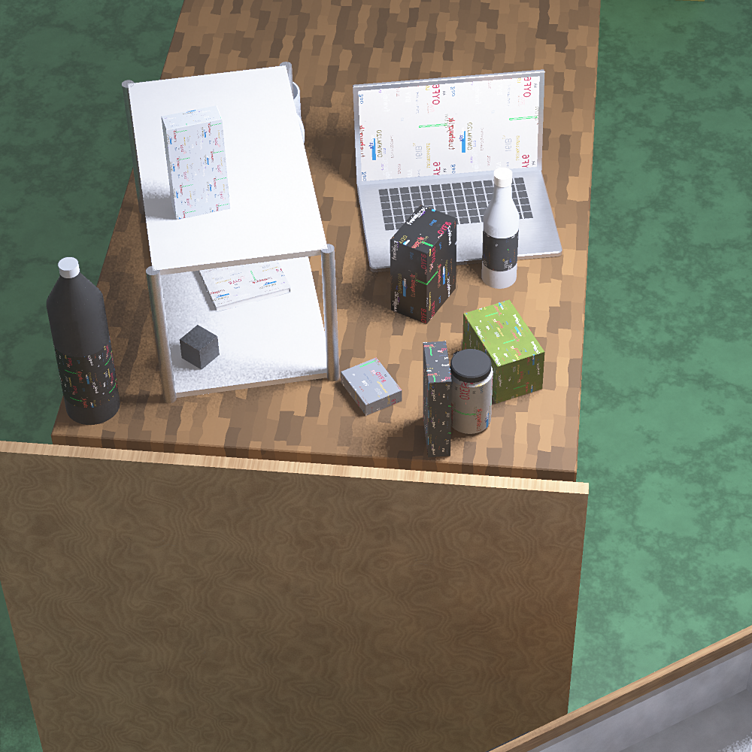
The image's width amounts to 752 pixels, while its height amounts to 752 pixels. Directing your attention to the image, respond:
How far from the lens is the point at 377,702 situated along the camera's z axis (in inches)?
119.33

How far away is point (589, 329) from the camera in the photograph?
164.12 inches

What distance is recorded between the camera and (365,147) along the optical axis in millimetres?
3456

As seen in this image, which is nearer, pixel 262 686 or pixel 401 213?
pixel 262 686

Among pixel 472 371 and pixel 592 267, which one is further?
pixel 592 267

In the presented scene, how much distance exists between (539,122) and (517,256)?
0.266 meters

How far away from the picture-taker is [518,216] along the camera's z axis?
3.244 metres

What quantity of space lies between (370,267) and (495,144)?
343 millimetres

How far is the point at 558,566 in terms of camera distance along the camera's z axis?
8.995 ft

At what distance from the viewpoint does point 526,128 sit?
3.468 metres

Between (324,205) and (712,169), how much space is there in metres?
1.375

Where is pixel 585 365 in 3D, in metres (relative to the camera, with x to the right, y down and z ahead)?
(0.442, -0.023, 4.093)

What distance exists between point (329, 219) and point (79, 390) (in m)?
0.630

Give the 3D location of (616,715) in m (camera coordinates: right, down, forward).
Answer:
(0.326, 0.461, 2.637)

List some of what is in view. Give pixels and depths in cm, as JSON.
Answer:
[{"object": "cube", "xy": [199, 347], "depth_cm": 316.3}]

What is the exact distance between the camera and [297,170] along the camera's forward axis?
122.72 inches

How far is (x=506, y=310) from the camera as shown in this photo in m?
3.165
